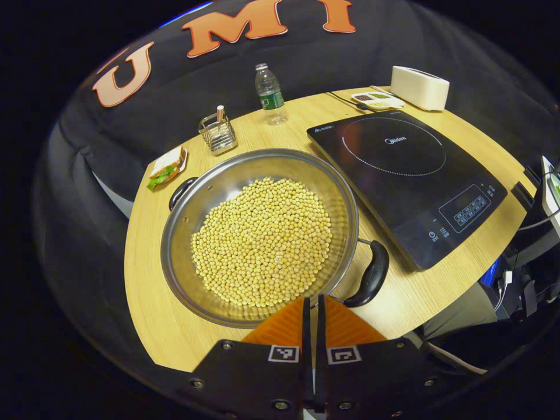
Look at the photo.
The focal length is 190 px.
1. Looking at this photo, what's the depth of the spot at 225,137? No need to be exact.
The depth is 18 in.
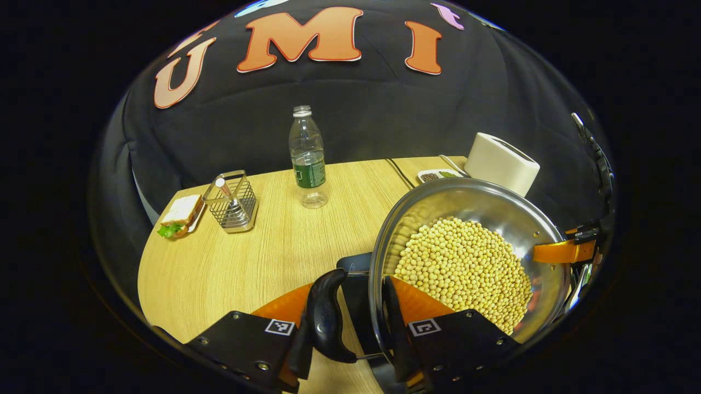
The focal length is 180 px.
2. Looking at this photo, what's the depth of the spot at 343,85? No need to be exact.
The depth is 16 in.
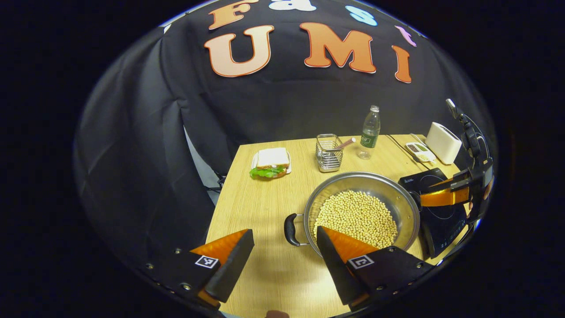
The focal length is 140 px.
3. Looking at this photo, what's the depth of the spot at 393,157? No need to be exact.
The depth is 18 in.
